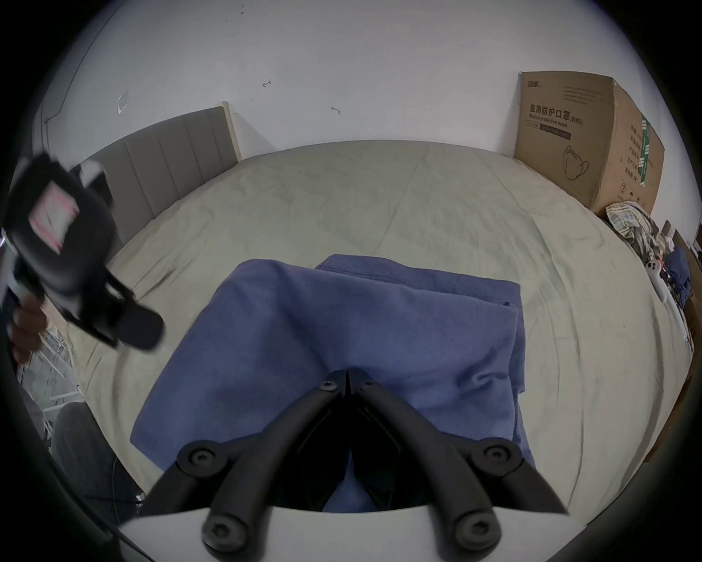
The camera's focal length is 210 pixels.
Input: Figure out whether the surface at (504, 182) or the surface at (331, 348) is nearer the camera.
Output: surface at (331, 348)
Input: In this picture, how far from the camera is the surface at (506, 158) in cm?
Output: 64.1
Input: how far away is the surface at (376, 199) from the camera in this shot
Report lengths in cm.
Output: 30.6
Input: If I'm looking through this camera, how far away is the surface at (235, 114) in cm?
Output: 77.3
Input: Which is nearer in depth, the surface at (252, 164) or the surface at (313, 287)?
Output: surface at (313, 287)
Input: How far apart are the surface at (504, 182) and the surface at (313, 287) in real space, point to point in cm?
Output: 52.4
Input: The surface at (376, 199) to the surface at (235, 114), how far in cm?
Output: 113.4
